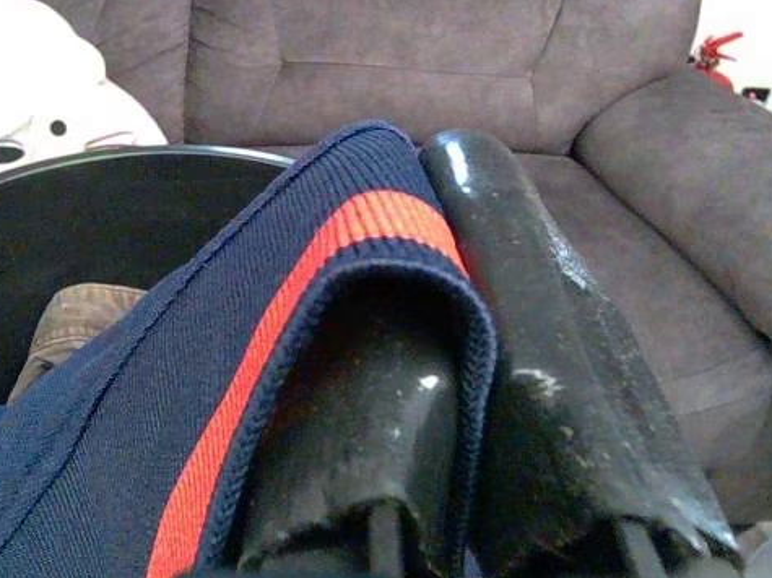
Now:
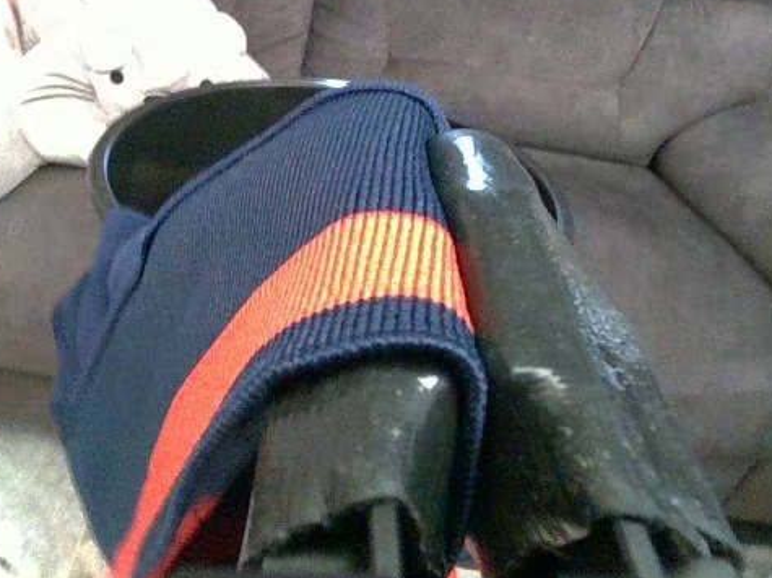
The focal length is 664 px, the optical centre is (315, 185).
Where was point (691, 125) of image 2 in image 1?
[608, 108]
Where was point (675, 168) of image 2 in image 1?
[597, 156]
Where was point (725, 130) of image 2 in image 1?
[644, 111]
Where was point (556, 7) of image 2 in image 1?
out of view
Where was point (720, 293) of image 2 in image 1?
[661, 299]
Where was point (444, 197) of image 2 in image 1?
on the gripper
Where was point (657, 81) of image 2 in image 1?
[570, 65]
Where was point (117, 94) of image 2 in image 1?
out of view
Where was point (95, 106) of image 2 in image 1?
out of view
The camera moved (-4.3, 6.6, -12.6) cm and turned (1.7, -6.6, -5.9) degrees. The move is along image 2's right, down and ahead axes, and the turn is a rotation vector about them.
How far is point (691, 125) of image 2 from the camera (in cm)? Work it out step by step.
Same point in image 1: (608, 108)
Lens distortion: small
Without the rotation = (608, 108) rotated by (-1.7, 6.6, 5.9) degrees = (710, 160)
Parallax in y = 160 - 125 = 35 px
Pixels from centre = 160 - 185 = -25 px
Depth = (focal length * move down - pixels from centre * move ahead) / parallax = (664 * 6.6 - (-25) * (-12.6)) / 35 = (4382.4 - 315) / 35 = 4067.4 / 35 = 116.2 cm
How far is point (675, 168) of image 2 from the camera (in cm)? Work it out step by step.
Same point in image 1: (597, 156)
Lens distortion: small
Without the rotation = (597, 156) rotated by (-1.7, 6.6, 5.9) degrees = (693, 210)
Parallax in y = 210 - 168 = 42 px
Pixels from centre = 210 - 185 = 25 px
Depth = (focal length * move down - pixels from centre * move ahead) / parallax = (664 * 6.6 - 25 * (-12.6)) / 42 = (4382.4 - (-315)) / 42 = 4697.4 / 42 = 111.8 cm
